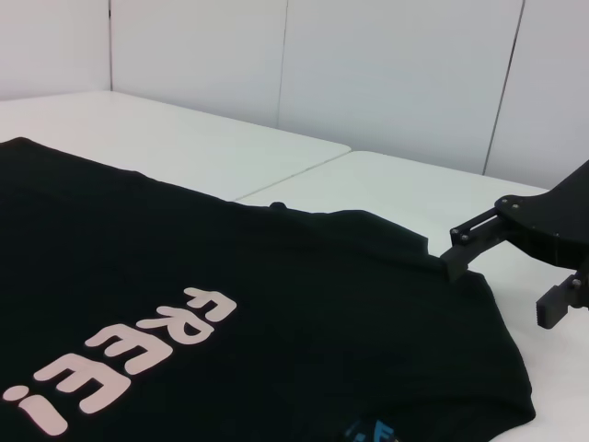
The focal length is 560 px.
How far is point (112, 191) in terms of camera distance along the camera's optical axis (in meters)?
0.621

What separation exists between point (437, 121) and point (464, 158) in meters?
0.073

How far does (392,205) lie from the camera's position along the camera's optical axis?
2.243 feet

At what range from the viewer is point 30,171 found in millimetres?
654

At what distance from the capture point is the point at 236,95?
3.370ft

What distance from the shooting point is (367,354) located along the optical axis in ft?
1.252

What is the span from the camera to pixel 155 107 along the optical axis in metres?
1.053

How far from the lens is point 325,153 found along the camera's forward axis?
881 mm

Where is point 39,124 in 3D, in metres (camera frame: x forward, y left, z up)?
(0.852, 0.375, 0.150)

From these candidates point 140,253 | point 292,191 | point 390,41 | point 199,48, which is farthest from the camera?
point 199,48

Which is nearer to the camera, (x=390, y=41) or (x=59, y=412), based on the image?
(x=59, y=412)

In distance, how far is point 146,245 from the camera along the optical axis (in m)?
0.510

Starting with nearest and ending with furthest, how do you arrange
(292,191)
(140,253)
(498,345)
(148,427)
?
1. (148,427)
2. (498,345)
3. (140,253)
4. (292,191)

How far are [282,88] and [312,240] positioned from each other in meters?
0.509

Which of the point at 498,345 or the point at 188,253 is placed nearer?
the point at 498,345

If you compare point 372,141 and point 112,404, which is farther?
point 372,141

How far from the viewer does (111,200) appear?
23.55 inches

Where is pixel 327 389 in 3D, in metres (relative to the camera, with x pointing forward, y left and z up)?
(0.345, -0.024, -0.101)

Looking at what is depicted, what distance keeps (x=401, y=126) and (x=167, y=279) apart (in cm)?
57.7

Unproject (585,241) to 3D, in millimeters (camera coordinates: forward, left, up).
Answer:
(343, -180, -10)

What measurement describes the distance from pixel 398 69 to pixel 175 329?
64.5cm

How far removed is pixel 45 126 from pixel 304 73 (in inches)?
16.58

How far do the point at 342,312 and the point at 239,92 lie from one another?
68.1 cm
